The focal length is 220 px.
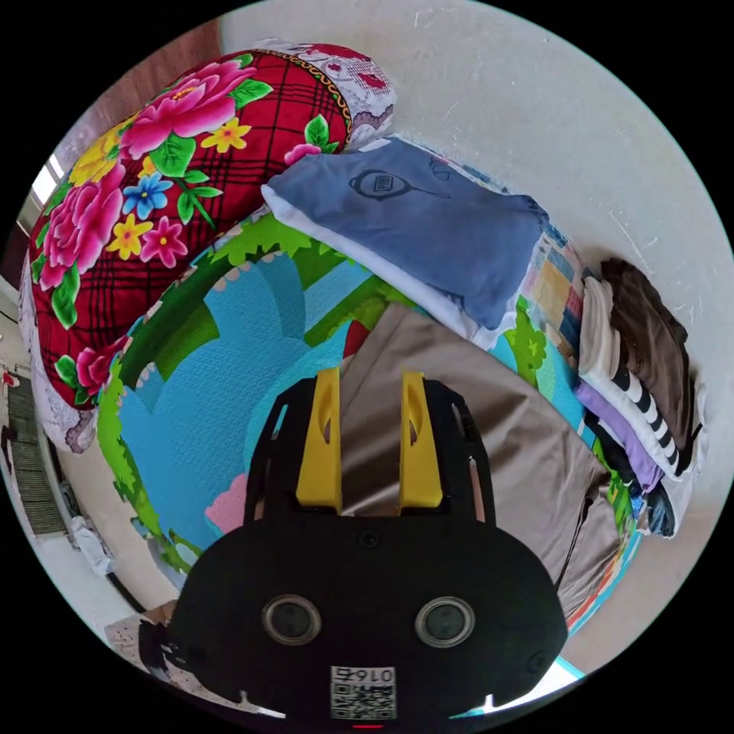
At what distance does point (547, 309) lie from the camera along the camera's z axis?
35.4 centimetres

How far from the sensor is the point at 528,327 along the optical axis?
0.339 meters

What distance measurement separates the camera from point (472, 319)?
31.4 centimetres

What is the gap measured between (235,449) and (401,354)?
11.34 inches

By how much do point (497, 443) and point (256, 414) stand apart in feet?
1.226

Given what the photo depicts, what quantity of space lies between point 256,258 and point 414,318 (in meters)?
0.311

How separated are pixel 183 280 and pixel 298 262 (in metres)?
0.256

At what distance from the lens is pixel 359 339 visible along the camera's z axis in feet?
1.062

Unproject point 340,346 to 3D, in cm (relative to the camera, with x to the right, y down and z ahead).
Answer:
(-3.7, -3.8, 31.9)

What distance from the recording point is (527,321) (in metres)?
0.342

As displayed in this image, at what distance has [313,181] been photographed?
1.064 ft

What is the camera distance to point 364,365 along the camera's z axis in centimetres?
31.3

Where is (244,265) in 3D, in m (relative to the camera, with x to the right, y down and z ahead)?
(-0.228, -0.200, 0.340)

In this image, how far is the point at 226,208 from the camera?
293 millimetres

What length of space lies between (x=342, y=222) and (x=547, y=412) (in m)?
0.506

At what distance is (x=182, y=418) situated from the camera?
27.5 cm

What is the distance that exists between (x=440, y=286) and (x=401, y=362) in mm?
134

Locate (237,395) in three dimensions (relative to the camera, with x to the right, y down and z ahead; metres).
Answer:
(-0.194, 0.036, 0.293)
